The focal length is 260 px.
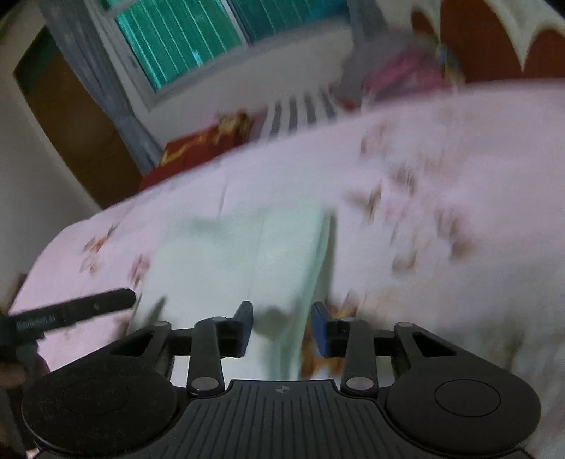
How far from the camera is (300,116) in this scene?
1241 mm

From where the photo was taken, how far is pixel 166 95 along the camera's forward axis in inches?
61.65

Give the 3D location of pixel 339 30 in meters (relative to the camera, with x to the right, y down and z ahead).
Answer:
(0.359, -1.360, 1.227)

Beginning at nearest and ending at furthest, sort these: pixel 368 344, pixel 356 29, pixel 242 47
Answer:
pixel 368 344 → pixel 356 29 → pixel 242 47

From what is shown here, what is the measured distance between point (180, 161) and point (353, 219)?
1.15m

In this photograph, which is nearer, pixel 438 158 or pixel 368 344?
pixel 368 344

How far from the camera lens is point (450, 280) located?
0.559 feet

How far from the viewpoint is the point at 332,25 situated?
48.04 inches

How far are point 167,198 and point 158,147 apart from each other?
1.69m

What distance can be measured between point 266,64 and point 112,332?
5.702 ft

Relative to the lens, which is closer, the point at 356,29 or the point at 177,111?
the point at 356,29

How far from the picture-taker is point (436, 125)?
0.987 ft

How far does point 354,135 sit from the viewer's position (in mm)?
355

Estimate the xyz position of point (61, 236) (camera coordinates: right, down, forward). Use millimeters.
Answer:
(-758, -27, 663)

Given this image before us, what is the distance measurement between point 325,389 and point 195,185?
440 mm

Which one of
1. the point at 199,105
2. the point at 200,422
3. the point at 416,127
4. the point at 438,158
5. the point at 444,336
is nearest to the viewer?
the point at 200,422

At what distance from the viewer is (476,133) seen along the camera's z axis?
26.0 centimetres

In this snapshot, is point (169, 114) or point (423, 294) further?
point (169, 114)

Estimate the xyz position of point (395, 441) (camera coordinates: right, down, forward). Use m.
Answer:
(0.022, 0.038, 0.037)

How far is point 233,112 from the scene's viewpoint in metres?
1.67

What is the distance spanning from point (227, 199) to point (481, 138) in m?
0.36

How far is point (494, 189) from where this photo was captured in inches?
7.82

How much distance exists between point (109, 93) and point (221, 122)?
1029 mm
